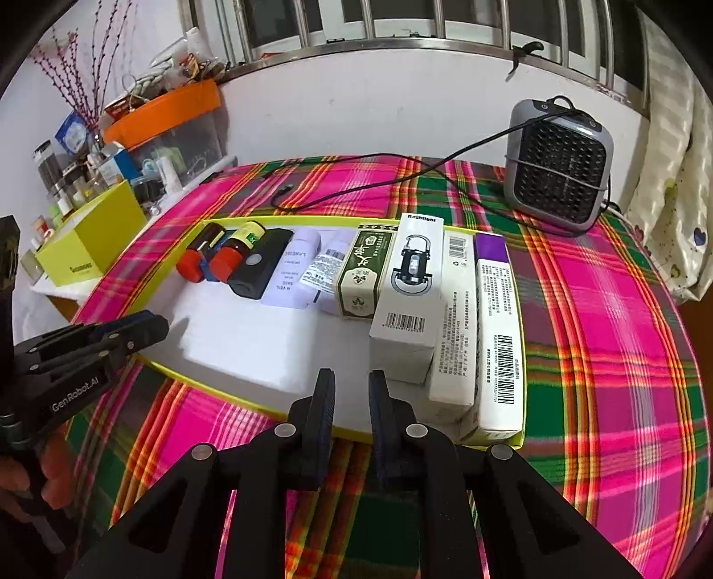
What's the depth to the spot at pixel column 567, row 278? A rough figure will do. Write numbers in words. Nineteen centimetres
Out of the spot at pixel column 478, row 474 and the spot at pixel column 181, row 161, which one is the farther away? The spot at pixel column 181, row 161
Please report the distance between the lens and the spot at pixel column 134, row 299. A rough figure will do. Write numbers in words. Twenty-four centimetres
